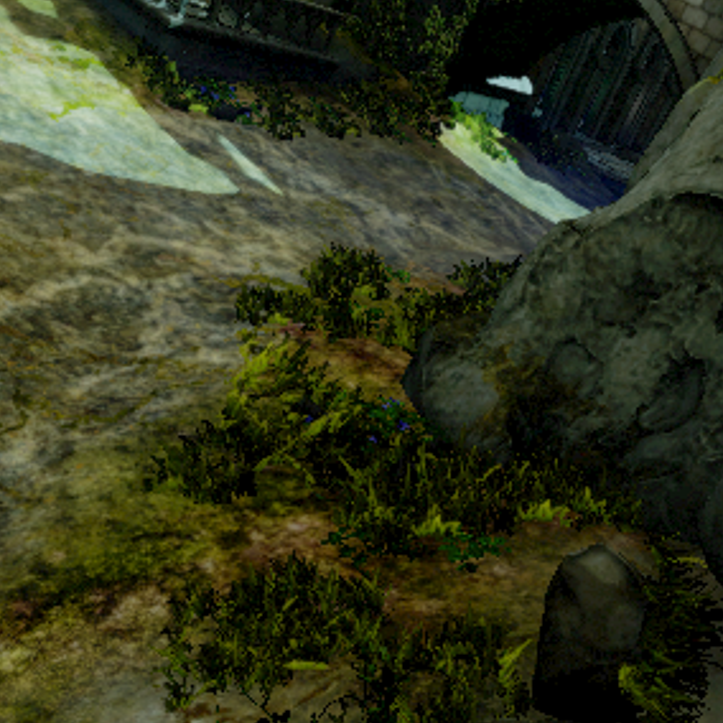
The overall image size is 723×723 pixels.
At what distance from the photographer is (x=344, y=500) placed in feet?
19.7

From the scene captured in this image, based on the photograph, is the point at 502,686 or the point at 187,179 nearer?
the point at 502,686

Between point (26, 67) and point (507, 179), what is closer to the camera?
point (26, 67)

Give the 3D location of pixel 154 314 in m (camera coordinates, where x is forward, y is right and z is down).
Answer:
(9.31, -2.14, -0.51)

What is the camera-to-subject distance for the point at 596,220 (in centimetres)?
768

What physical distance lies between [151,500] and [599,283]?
4.34 meters

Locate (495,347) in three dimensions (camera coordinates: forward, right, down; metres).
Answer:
(7.72, 1.32, -0.14)

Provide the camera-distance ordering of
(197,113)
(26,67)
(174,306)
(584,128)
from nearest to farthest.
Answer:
(174,306) < (26,67) < (197,113) < (584,128)

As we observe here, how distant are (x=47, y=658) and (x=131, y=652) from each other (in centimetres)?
47

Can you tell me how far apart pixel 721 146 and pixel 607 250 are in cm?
139

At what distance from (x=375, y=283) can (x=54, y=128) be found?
5316 mm

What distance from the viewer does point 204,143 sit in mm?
14126

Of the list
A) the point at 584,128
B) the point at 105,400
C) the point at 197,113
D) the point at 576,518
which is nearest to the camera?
the point at 576,518

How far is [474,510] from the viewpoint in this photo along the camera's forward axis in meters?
5.75

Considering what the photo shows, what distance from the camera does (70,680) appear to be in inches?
194

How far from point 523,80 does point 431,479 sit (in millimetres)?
20152

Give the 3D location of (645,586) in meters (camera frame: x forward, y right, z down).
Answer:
(3.91, 1.43, 1.13)

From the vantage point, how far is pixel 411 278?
12.6 metres

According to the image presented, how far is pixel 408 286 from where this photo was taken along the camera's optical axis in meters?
12.0

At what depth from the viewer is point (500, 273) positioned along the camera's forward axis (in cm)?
1382

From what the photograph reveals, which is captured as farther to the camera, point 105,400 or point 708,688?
point 105,400

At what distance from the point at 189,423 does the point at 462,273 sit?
6946 mm

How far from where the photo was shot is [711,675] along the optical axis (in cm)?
422
